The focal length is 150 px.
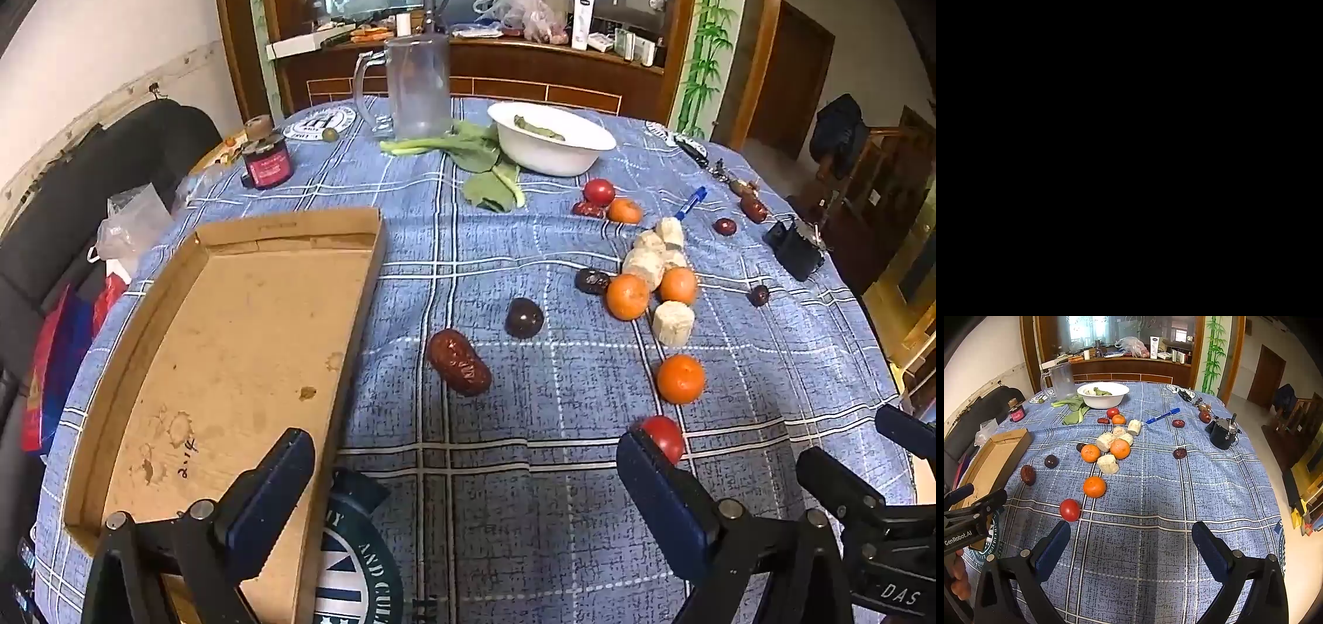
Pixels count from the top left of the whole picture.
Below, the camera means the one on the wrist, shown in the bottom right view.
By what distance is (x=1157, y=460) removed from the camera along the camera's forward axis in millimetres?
263

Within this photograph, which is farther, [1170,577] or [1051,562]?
[1170,577]

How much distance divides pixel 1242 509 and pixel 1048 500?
32.6cm

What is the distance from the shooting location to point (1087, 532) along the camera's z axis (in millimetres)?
187

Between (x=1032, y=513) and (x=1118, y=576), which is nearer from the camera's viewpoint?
(x=1118, y=576)

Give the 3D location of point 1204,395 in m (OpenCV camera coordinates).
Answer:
(0.306, -0.350, 0.477)

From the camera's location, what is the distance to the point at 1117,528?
0.627 feet

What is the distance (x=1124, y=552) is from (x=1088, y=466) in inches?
6.29

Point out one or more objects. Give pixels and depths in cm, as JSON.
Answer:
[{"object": "small black pouch", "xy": [1222, 434], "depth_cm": 26.2}, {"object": "blue marker pen", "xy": [1163, 416], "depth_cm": 35.5}]

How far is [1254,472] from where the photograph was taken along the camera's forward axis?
0.23 meters

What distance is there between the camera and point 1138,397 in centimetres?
42.9

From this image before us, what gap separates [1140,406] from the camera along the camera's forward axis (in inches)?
15.10

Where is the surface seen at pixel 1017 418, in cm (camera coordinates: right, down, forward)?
(-42.2, -22.5, 38.2)

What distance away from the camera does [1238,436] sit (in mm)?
298

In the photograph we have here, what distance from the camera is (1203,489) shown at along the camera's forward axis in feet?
0.74

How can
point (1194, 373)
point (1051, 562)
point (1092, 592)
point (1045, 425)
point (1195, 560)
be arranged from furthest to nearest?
point (1194, 373) → point (1045, 425) → point (1195, 560) → point (1092, 592) → point (1051, 562)

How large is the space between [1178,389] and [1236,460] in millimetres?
390

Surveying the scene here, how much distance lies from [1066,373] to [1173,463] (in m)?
0.44
